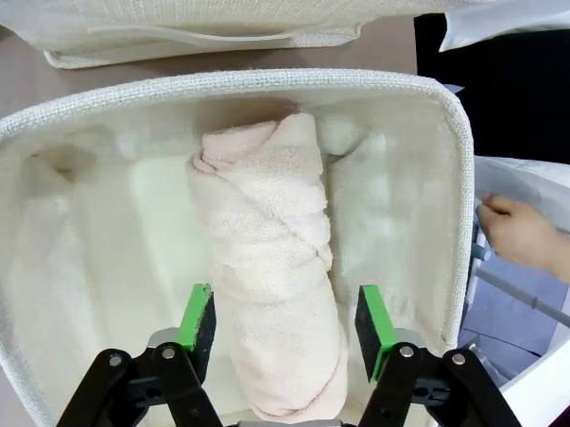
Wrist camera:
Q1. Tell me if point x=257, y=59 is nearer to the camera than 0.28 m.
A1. Yes.

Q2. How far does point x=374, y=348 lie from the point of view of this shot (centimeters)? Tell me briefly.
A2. The camera is separated from point x=374, y=348 by 11.6 cm.

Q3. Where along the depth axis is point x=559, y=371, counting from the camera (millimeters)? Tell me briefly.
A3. The distance from the camera to point x=559, y=371 is 600 mm.

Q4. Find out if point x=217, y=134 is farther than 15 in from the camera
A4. No.

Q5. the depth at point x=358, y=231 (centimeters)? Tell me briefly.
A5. Point x=358, y=231 sits 24.2 cm from the camera.

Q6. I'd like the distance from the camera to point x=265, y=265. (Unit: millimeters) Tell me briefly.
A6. The distance between the lens and point x=265, y=265 is 165 mm.

